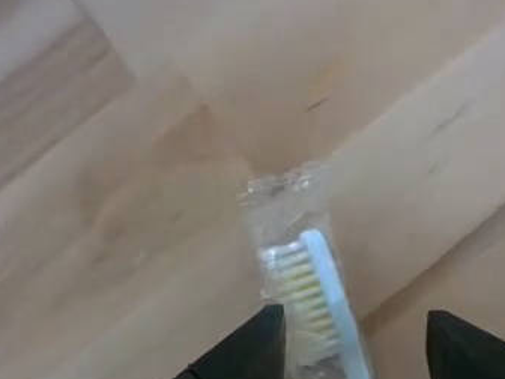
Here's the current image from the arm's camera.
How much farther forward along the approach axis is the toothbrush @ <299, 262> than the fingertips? It's 1.7 centimeters.
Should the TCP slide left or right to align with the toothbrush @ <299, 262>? Pretty sure it's left.
